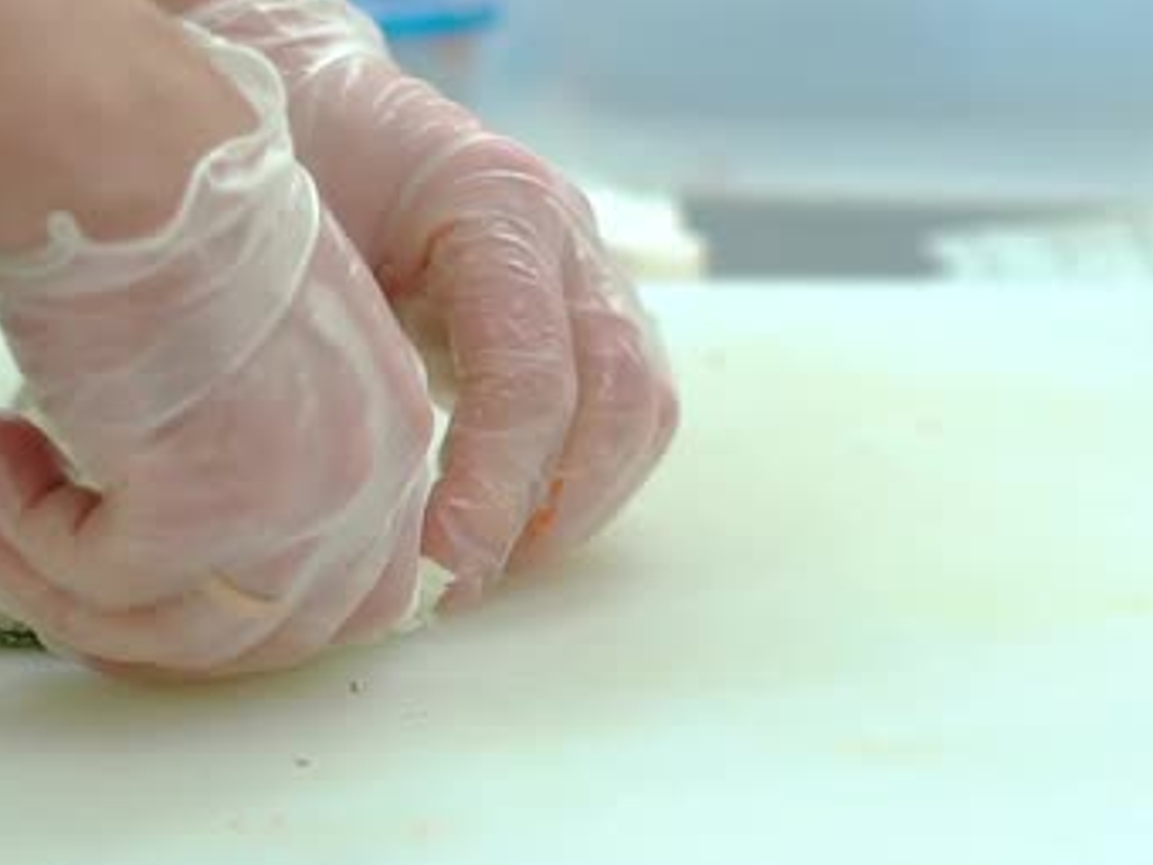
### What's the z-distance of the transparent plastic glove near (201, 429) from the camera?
86.6 cm

